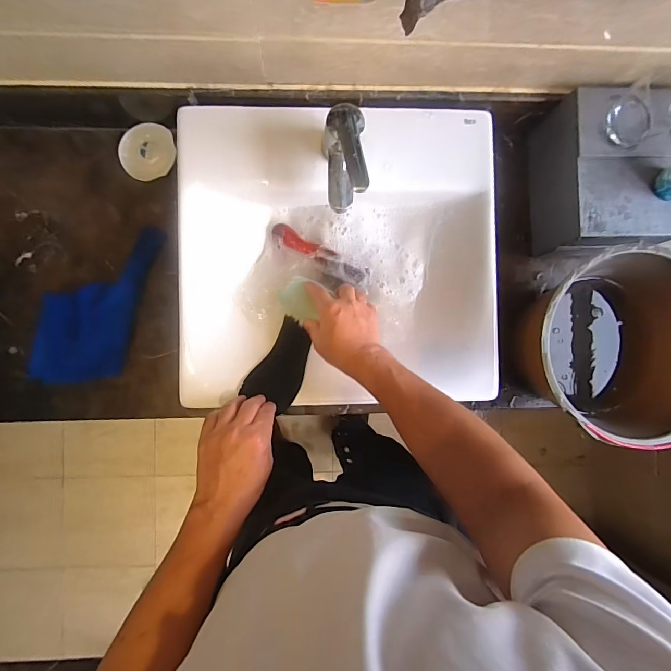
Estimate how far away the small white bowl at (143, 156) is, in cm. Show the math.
Opposite edges: (147, 122), (147, 182)
Physical span ≈ 10.2 cm
Apparent span = 182 - 122 = 60 px
Focal length ≈ 400 px
Depth = focal length · physical span / apparent span = 400 · 10.2 / 60 = 68.0 cm
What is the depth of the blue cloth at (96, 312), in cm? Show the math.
Opposite edges: (144, 228), (94, 380)
Physical span ≈ 26.4 cm
Apparent span = √((144 - 94)² + (380 - 228)²) = 160 px
Depth = focal length · physical span / apparent span = 400 · 26.4 / 160 = 66.0 cm
